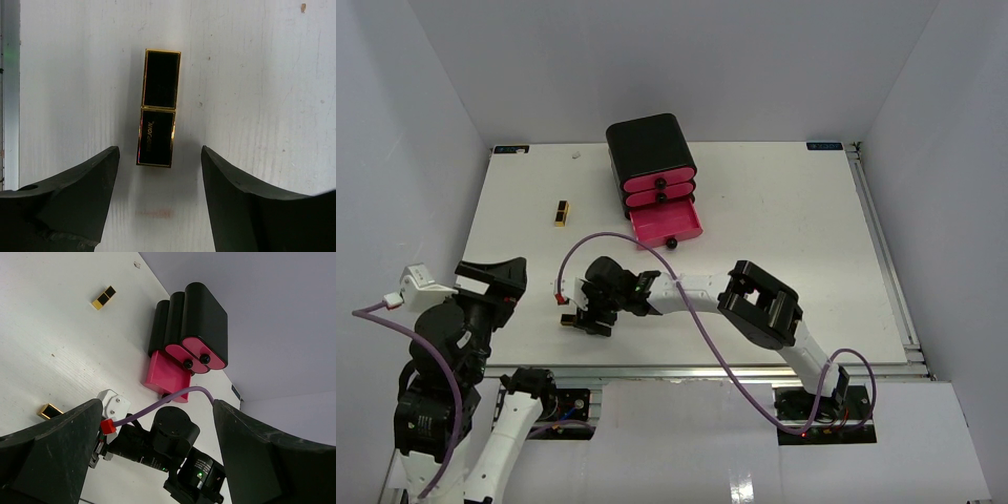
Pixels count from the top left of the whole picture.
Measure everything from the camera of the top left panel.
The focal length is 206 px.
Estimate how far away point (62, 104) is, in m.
0.150
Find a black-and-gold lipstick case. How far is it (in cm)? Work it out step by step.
Position in the image: (157, 107)
Edge pixels: (153, 165), (163, 50)
Apparent size = √((163 - 153)² + (165 - 50)²) = 115 px
True size ≈ 7.2 cm
Depth = focal length · true size / apparent size = 206 · 7.2 / 115 = 12.9 cm
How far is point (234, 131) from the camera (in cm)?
15.3
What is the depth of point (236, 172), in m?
0.096
